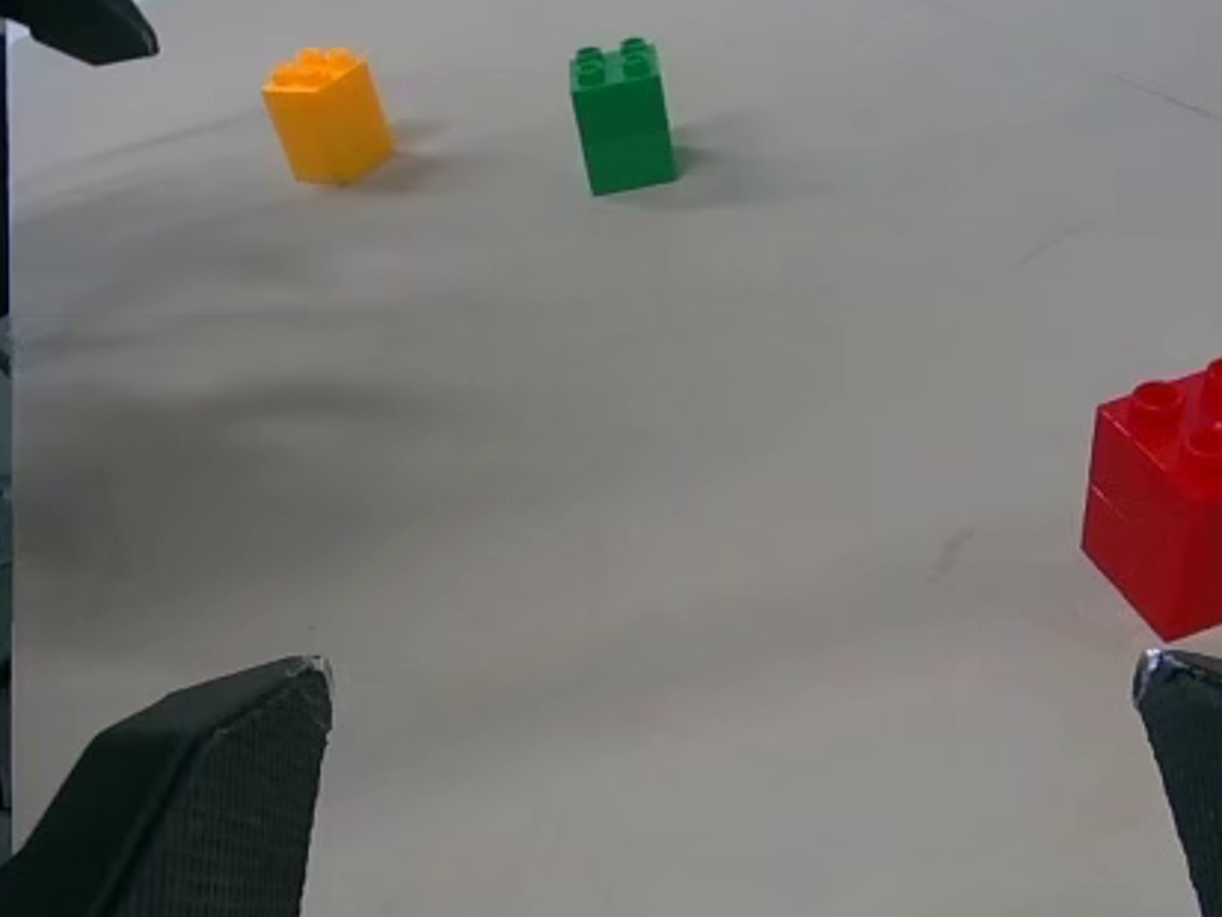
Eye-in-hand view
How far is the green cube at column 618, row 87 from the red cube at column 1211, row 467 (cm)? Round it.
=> Approx. 24 centimeters
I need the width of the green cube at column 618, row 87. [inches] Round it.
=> Approx. 1 inch
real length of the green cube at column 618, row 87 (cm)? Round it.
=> Approx. 4 centimeters
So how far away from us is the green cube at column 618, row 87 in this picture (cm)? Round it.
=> Approx. 37 centimeters
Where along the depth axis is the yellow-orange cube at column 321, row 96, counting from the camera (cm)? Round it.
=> Approx. 42 centimeters
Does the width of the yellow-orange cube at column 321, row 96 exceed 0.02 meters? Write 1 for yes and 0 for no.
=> 1
